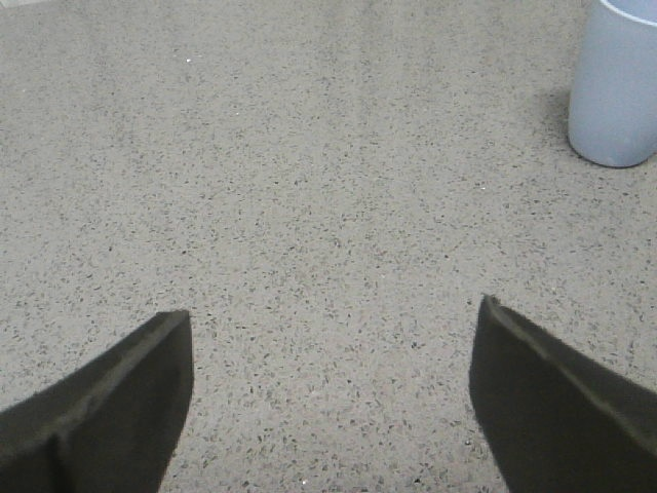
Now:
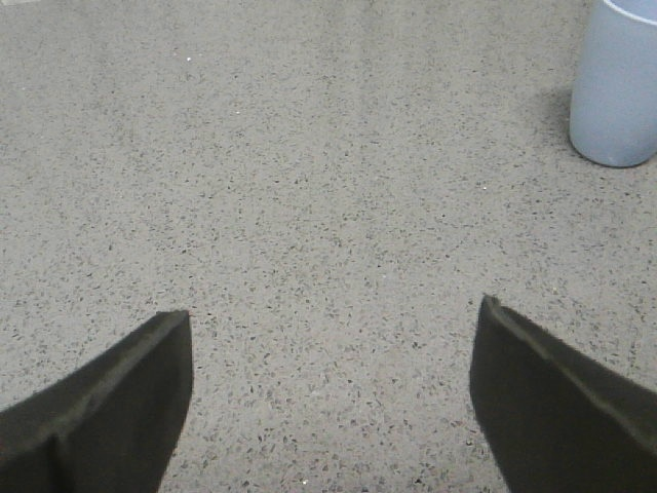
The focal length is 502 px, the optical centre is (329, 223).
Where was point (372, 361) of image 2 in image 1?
[371, 361]
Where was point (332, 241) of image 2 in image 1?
[331, 242]
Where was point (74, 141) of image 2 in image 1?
[74, 142]
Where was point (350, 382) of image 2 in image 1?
[349, 382]
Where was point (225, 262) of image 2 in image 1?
[225, 263]
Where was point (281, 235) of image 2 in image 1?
[281, 236]
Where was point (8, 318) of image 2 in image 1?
[9, 320]
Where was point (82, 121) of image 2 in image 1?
[82, 123]
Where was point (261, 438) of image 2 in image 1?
[260, 438]
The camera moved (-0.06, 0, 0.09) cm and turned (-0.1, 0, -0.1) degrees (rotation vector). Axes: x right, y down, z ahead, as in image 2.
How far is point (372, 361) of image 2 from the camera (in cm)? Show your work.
Match in image 1: (371, 361)
Lens distortion: small
Corrected for the turn = (371, 361) rotated by (0.1, 0, 0.1) degrees = (371, 360)
Parallax in x = 371 - 372 = -1 px, too small to triangulate
Depth by eye ~ 25.8 cm
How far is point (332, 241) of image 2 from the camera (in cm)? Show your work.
Match in image 1: (331, 242)
Lens distortion: small
Corrected for the turn = (331, 242) rotated by (0.1, 0, 0.1) degrees = (331, 241)
Parallax in x = 331 - 332 = -1 px, too small to triangulate
Depth by eye ~ 31.2 cm
